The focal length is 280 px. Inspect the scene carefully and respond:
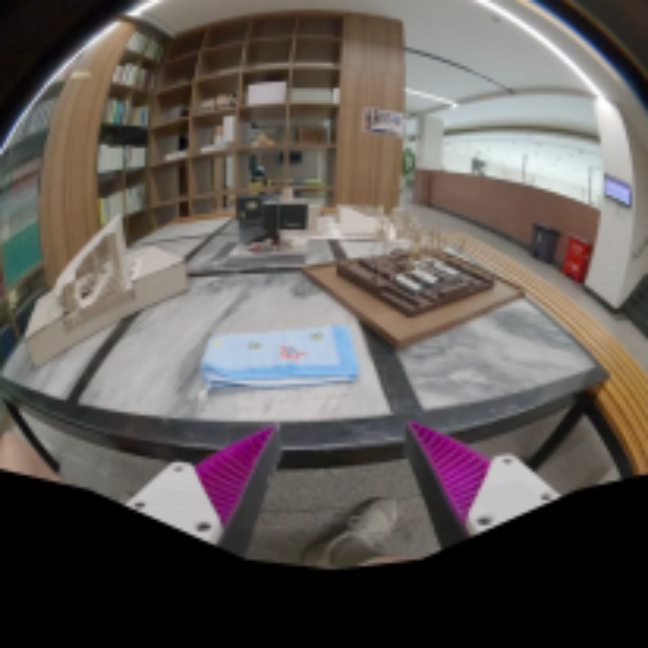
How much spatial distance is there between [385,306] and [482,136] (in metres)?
6.881

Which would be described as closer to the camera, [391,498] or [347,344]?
[347,344]

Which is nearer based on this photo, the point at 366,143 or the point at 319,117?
the point at 366,143

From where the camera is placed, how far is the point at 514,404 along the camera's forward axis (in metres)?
0.356

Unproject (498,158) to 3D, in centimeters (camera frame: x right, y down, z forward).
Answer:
(384.5, -367.4, 432.0)

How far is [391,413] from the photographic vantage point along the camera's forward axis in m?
0.363

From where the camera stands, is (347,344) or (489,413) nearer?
(489,413)

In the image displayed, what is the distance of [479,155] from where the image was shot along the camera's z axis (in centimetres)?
486.2

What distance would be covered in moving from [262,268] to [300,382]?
1.713ft

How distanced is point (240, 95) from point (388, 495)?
132.81 inches

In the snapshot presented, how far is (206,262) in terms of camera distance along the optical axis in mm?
903

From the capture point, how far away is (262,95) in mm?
2085

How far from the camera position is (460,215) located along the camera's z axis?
5362 millimetres

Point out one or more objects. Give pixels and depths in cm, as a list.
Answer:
- light blue towel (284, 357): 44.4 cm
- dark table frame bar (335, 419): 35.7 cm
- dark wooden tray (419, 281): 66.4 cm
- shoe (366, 530): 49.5 cm
- grey marble-patterned table (454, 363): 45.5 cm

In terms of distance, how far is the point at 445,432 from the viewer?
0.328 m

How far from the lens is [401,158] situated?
2.484 m

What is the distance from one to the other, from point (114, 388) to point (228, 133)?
2820mm

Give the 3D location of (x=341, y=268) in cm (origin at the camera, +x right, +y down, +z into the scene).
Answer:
(4.8, -15.4, 75.8)
